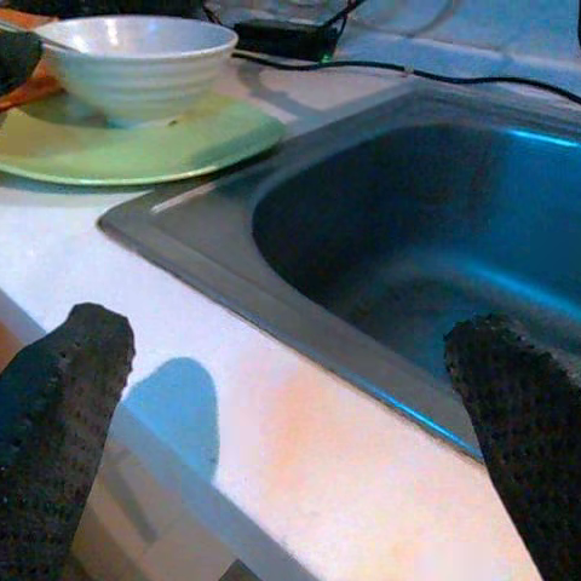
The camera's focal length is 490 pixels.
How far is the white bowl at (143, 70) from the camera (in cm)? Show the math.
Physical size ≈ 11.9 cm
Opposite edges: (53, 70), (219, 70)
Size in pixels = 219 - 53 = 166 px
Depth = focal length * physical size / size in pixels = 490 * 11.9 / 166 = 35.1 cm
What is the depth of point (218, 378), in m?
0.188
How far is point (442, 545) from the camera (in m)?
0.138
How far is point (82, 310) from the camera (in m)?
0.091
